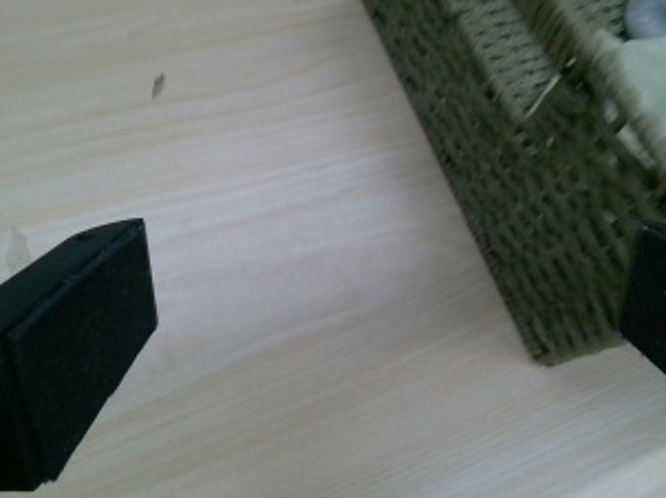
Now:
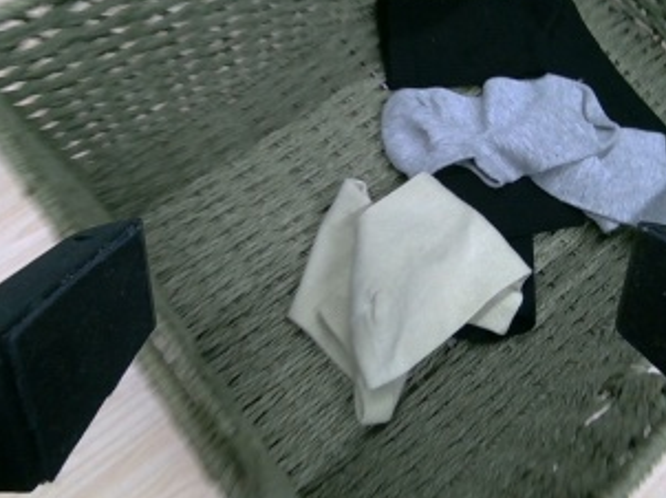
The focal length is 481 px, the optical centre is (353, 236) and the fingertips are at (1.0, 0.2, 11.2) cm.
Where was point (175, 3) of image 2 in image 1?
out of view
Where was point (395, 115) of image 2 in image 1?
[647, 0]
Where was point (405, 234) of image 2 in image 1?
[662, 67]
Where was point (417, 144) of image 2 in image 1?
out of view
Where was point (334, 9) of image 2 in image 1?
out of view
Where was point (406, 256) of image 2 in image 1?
[664, 81]
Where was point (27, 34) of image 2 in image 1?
out of view
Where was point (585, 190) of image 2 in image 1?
out of view
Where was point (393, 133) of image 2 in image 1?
[639, 15]
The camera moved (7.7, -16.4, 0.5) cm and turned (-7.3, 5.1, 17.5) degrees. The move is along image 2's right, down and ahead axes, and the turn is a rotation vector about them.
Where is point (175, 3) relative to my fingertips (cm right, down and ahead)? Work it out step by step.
In image 1: out of view, so can't triangulate
Depth ≈ 21.7 cm
Right of the camera = (x - centre x) * depth / focal length = (175 - 353) * 21.7 / 481 = -8.0 cm
Down from the camera = (y - centre y) * depth / focal length = (3 - 236) * 21.7 / 481 = -10.5 cm
Offset = (right, down, depth) - fingertips = (-8.0, -10.5, 21.7) - (1.0, 0.2, 11.2) = (-9.0, -10.7, 10.5) cm
Between the fingers? no
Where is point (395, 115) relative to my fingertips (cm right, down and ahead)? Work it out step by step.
In image 1: (647, 0)
Lens distortion: small
With the camera's turn undone = (647, 0) rotated by (7.3, -5.1, -17.5) degrees = (518, -145)
Disparity in y = -145 - 115 = -260 px
Pixels from centre = -145 - 236 = -381 px
Depth = (focal length * move down - pixels from centre * move ahead) / disparity = (481 * (-16.4) - (-381) * 0.5) / (-260) = (-7888.4 - (-190.5)) / (-260) = -7697.9 / (-260) = 29.6 cm
Right of the camera = (x - centre x) * depth / focal length = (395 - 353) * 29.6 / 481 = 2.6 cm
Down from the camera = (y - centre y) * depth / focal length = (115 - 236) * 29.6 / 481 = -7.4 cm
Offset = (right, down, depth) - fingertips = (2.6, -7.4, 29.6) - (1.0, 0.2, 11.2) = (1.6, -7.6, 18.4) cm
Between the fingers? no
